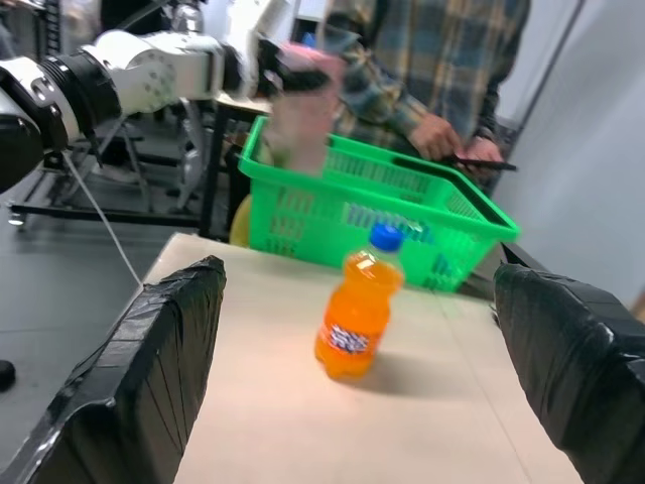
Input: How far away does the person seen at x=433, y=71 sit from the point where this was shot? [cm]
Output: Estimated at 88.4 cm.
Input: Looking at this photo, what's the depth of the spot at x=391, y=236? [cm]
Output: Depth: 36.0 cm.
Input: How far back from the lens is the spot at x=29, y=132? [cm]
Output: The camera is 27.8 cm from the spot at x=29, y=132.
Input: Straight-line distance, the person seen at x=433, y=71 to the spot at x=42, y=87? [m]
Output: It comes to 0.800 m.
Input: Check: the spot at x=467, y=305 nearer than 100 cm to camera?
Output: yes
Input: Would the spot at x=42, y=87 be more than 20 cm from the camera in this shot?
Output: yes
